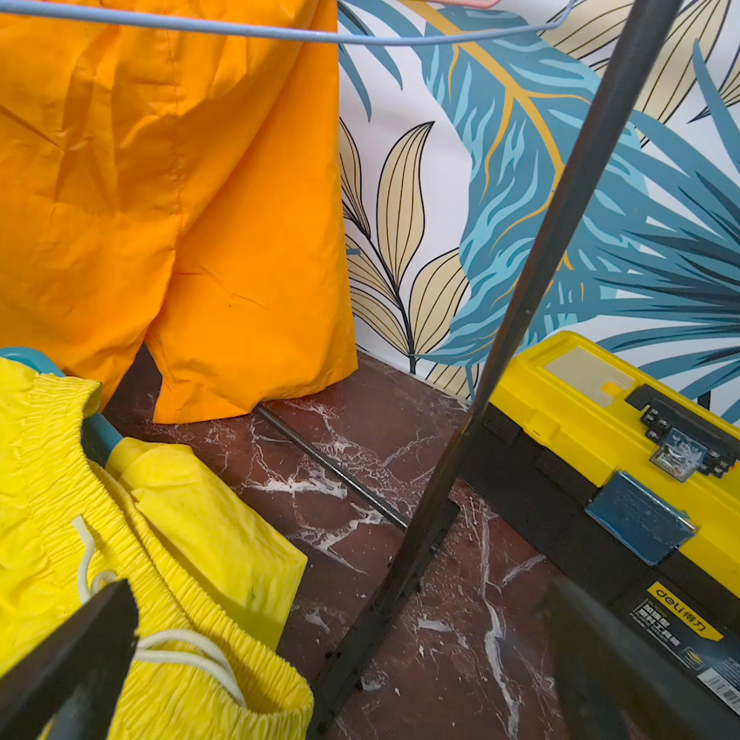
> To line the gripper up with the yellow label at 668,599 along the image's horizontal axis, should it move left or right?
Right.
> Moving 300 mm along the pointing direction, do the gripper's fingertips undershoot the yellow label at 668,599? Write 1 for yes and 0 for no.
0
